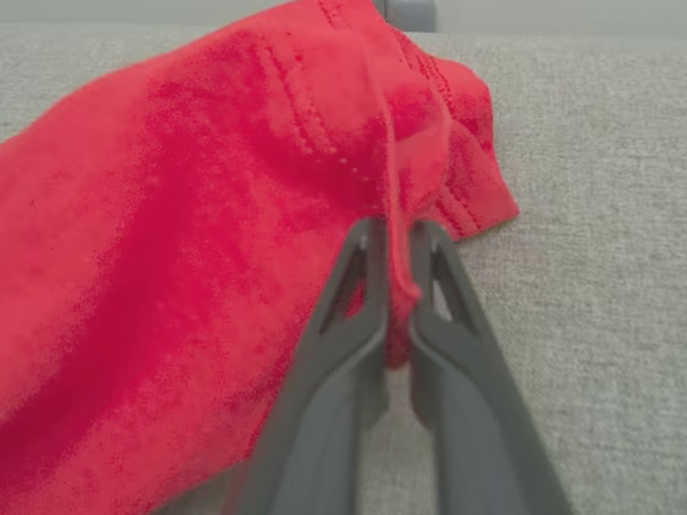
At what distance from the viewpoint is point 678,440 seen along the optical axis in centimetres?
12.6

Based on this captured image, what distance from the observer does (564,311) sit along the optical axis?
0.148m

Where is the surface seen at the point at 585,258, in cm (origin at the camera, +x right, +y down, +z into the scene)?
(5.9, 0.0, 15.8)

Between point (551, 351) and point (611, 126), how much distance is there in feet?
0.291

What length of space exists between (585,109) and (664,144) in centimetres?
2.8

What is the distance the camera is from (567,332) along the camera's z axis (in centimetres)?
14.4

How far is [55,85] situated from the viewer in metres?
0.243

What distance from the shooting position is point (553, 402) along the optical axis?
0.134 m

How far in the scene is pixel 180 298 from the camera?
11.7 centimetres

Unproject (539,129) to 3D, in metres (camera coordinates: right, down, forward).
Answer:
(0.061, -0.040, 0.196)

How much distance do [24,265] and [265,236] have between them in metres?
0.043

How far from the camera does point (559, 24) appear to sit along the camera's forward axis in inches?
20.45

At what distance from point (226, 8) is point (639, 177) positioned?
18.83 inches

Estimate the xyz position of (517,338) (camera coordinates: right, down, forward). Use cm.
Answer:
(3.9, 1.8, 14.5)

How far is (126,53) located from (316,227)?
186 mm

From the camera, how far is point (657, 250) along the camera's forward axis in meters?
0.157

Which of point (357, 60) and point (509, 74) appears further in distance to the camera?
point (509, 74)

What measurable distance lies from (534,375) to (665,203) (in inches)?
2.61

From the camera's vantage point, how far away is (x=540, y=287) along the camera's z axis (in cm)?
15.4
